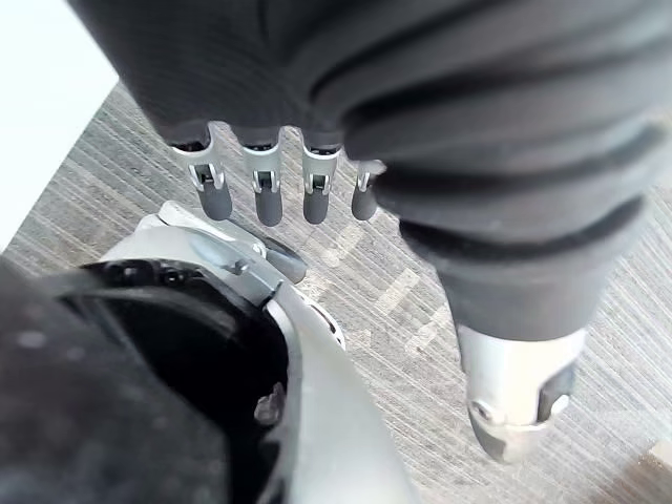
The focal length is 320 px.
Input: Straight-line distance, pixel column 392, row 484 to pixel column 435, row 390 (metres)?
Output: Approx. 0.783 metres
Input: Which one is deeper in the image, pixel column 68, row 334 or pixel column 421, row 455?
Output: Pixel column 421, row 455
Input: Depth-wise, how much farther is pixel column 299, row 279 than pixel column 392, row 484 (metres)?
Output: Approx. 0.610 metres
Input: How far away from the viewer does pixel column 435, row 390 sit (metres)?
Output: Approx. 0.784 metres
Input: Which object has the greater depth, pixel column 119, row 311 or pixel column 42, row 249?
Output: Pixel column 42, row 249
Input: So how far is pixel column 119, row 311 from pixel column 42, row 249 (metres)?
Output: Approx. 0.733 metres
